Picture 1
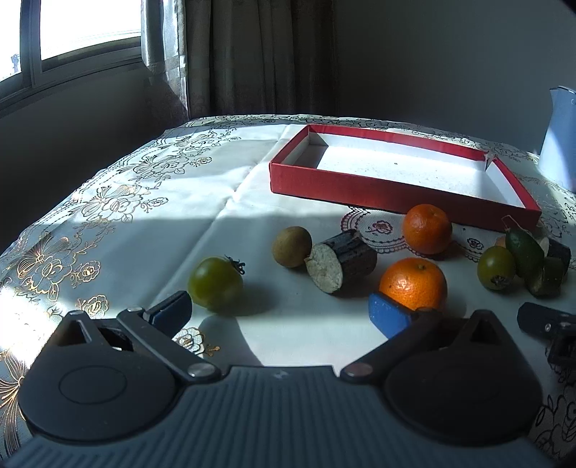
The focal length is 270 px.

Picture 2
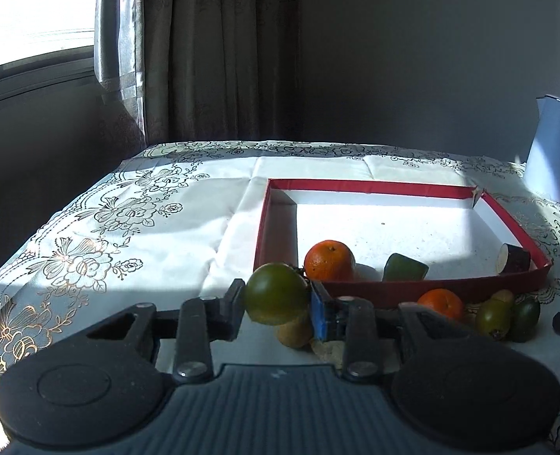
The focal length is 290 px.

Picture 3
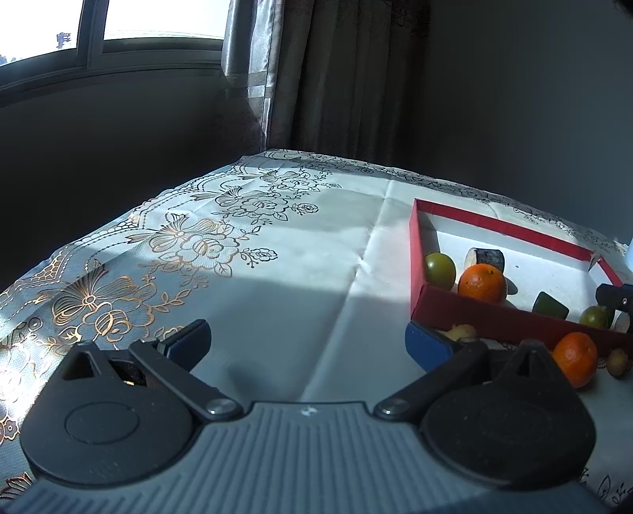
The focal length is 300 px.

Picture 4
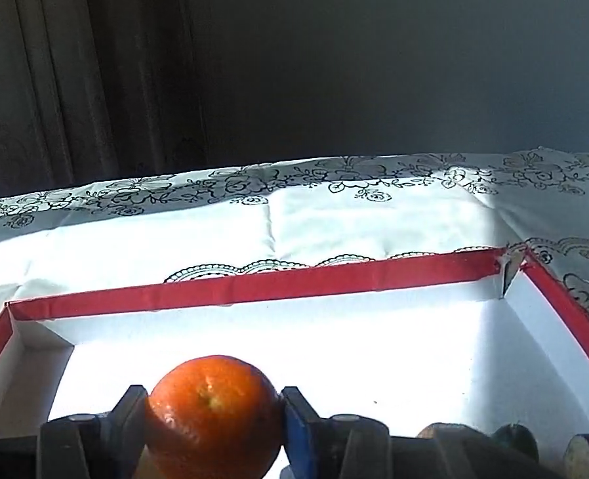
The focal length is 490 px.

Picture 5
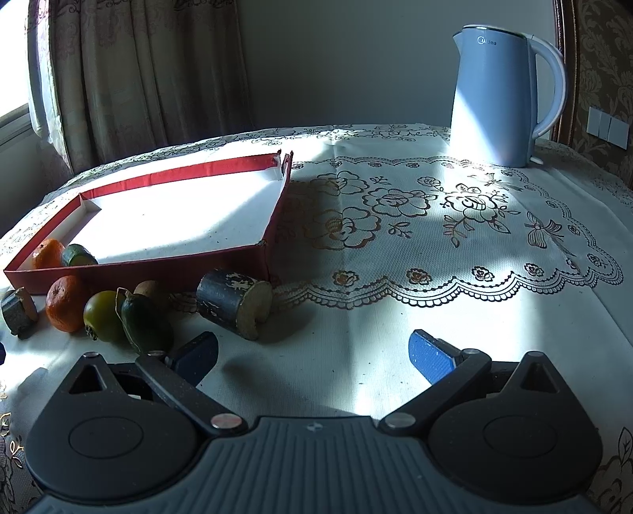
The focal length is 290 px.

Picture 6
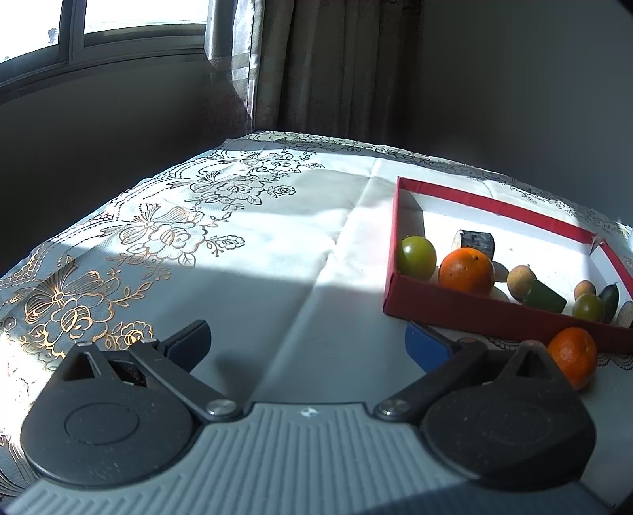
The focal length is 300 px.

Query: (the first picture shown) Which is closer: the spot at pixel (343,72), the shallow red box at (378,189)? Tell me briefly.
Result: the shallow red box at (378,189)
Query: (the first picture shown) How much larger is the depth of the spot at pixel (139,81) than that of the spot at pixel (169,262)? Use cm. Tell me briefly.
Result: Roughly 45.7 cm.
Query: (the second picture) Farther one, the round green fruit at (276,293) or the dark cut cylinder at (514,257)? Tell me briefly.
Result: Probably the dark cut cylinder.
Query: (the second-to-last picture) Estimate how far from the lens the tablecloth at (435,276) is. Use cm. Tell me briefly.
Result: Roughly 19.7 cm.
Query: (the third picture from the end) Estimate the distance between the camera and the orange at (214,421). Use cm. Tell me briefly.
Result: Somewhere near 12.0 cm.
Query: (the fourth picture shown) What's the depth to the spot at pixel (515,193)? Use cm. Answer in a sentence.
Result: The depth is 47.1 cm.
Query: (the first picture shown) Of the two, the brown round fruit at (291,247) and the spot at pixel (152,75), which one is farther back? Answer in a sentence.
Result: It would be the spot at pixel (152,75).
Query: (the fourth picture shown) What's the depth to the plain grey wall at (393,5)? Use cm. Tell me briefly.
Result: About 108.4 cm from the camera.
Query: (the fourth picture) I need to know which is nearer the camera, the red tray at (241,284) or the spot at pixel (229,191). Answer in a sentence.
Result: The red tray at (241,284) is the nearer one.
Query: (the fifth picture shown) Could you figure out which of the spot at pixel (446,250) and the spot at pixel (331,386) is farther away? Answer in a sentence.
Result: The farther one is the spot at pixel (446,250).
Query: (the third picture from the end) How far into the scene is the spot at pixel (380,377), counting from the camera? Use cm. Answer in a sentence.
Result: It's about 24.3 cm away.
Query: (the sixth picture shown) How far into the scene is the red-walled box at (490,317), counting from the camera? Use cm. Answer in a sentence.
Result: That's 16.1 cm.
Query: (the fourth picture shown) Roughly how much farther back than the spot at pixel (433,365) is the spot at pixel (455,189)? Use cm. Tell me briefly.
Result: About 22.7 cm.
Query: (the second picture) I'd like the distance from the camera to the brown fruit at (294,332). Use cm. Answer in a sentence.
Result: I'd say 18.8 cm.
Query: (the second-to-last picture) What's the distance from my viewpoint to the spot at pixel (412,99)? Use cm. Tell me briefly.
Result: 102.3 cm or so.
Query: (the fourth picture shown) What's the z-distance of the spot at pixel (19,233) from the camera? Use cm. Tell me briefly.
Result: 41.6 cm, roughly.
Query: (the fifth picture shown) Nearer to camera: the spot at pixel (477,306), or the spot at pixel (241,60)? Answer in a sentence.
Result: The nearer one is the spot at pixel (477,306).
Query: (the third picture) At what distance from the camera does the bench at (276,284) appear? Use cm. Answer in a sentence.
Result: I'd say 22.9 cm.
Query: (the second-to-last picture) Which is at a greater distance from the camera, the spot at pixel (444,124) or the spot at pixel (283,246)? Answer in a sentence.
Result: The spot at pixel (444,124) is farther.
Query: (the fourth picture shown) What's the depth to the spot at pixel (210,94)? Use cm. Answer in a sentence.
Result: It's roughly 121.9 cm from the lens.
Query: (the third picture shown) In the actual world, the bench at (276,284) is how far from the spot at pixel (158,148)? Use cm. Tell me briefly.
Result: Just about 62.5 cm.
